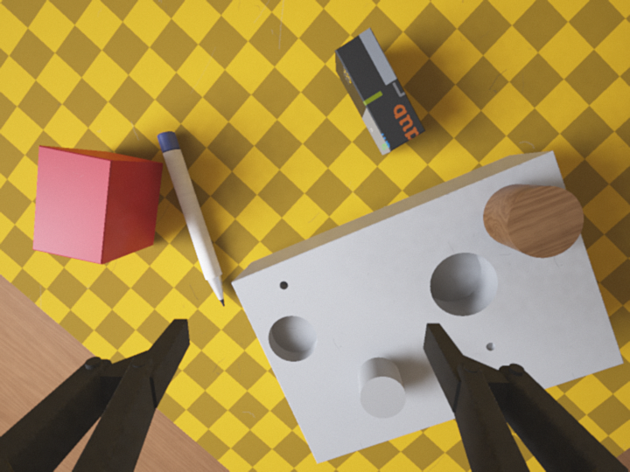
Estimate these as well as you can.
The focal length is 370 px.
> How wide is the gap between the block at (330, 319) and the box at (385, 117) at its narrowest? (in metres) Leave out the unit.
0.036
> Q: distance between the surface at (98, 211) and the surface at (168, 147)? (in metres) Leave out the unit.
0.070
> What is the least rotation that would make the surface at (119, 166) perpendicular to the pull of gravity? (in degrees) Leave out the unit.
90
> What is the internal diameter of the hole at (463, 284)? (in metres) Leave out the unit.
0.040
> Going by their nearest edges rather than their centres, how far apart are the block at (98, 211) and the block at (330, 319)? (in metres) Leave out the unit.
0.078
